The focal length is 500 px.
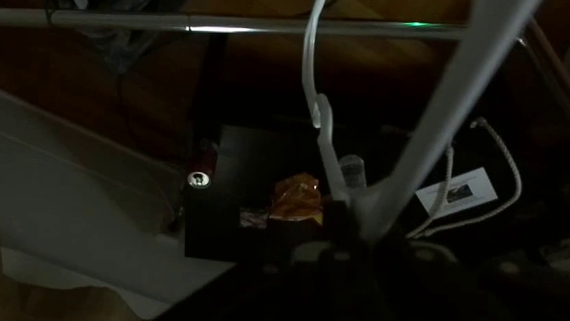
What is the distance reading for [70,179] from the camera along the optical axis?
1598 millimetres

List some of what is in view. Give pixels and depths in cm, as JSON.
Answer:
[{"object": "bottom railing", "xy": [257, 26], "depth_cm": 58.7}]

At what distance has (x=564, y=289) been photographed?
114 mm

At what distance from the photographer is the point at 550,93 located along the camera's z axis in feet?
1.70

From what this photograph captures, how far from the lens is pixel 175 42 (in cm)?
154.5

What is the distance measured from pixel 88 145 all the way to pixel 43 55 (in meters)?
0.33

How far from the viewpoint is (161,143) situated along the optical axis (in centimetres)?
182.1

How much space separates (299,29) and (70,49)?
3.983ft

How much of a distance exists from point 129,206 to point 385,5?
3.356 ft

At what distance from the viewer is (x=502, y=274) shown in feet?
0.40

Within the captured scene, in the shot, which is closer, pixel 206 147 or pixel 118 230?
pixel 206 147

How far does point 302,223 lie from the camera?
1.41 meters

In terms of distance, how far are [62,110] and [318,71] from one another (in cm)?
89.5

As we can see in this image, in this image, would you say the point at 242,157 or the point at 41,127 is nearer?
the point at 242,157

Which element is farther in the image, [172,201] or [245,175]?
[172,201]

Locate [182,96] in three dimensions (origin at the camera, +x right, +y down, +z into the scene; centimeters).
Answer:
(-34.5, -21.4, 167.9)

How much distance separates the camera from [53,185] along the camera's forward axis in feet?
5.06

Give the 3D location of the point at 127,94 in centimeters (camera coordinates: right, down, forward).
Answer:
(-53.3, -22.0, 168.0)
